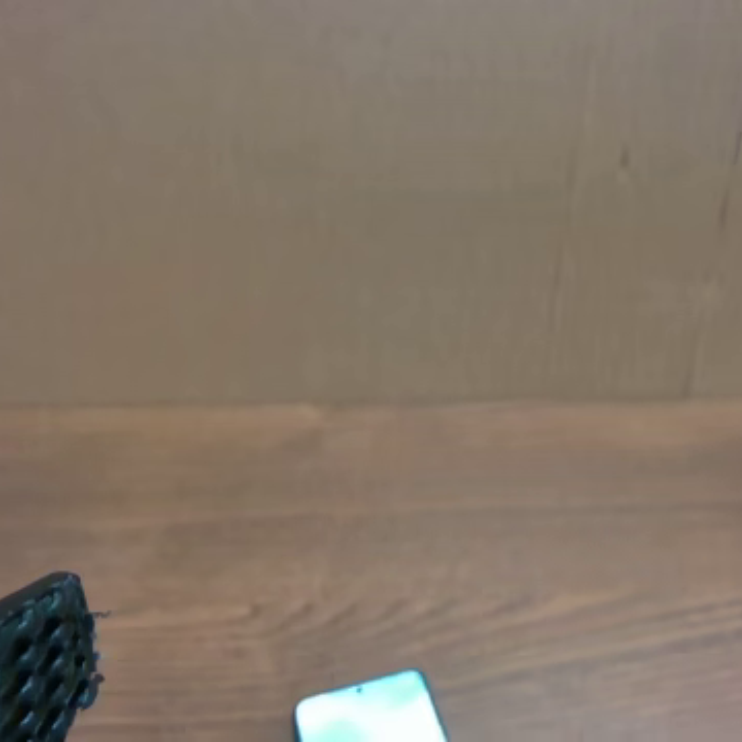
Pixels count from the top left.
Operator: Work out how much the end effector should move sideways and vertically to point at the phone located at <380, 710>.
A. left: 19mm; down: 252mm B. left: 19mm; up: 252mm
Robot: A
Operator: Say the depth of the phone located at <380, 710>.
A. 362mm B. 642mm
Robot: A
